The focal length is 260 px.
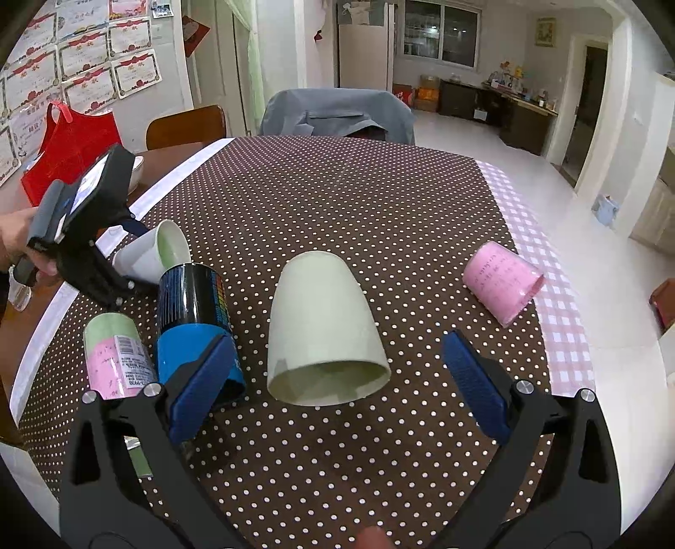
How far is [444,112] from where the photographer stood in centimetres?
365.9

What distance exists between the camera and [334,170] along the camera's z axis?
44.0 centimetres

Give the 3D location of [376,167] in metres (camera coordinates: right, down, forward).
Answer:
(0.071, -0.173, 0.448)

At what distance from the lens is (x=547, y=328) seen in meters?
0.210

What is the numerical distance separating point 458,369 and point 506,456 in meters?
0.053

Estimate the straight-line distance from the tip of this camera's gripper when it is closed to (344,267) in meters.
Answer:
0.079

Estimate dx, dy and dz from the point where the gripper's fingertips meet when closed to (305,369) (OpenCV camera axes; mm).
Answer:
(-25, 44, 56)

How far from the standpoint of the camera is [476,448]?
5.63 inches

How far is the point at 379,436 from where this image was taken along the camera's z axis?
0.160 metres

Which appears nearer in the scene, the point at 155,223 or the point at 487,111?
the point at 155,223

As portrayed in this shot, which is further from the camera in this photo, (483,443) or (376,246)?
(376,246)

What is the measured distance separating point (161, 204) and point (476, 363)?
0.509 metres

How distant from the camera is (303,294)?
170 millimetres

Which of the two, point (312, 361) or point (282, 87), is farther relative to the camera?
point (282, 87)

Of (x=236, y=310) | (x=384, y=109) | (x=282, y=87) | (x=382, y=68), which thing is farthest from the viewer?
(x=382, y=68)

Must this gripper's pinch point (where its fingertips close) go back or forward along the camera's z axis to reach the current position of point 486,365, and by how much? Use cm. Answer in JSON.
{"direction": "back", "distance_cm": 5.1}

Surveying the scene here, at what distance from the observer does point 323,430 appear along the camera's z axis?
0.541 feet

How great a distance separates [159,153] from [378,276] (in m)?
0.795

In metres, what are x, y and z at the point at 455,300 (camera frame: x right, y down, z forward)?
(0.119, 0.039, 0.244)

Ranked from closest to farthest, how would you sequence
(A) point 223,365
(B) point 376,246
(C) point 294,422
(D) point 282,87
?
(A) point 223,365 → (C) point 294,422 → (B) point 376,246 → (D) point 282,87

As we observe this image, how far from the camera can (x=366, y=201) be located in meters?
0.369

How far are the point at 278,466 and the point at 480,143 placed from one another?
141.00 inches

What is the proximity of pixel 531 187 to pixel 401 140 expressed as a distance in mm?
2182

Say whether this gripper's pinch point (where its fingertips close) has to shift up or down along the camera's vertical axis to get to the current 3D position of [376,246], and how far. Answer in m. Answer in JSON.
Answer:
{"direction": "up", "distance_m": 0.055}

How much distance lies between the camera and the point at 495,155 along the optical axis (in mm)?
2480

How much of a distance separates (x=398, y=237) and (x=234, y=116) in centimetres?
233.3

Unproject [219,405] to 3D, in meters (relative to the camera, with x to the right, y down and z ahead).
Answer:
(-0.095, 0.115, 0.172)
